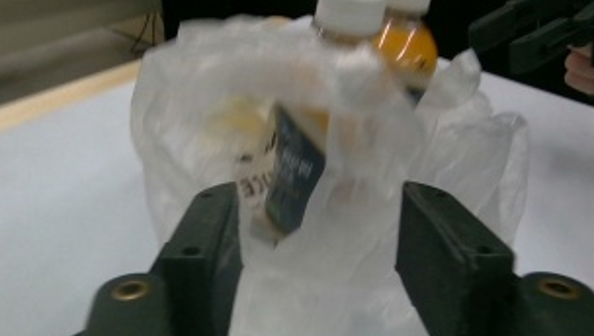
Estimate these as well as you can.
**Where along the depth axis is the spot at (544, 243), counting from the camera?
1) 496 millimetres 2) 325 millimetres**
2

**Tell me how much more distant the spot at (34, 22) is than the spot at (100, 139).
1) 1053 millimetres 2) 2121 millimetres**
1

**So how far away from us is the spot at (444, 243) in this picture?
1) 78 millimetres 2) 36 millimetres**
1

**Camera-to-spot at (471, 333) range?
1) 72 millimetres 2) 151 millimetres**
1

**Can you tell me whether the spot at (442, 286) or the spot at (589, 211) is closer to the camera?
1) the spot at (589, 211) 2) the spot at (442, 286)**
2

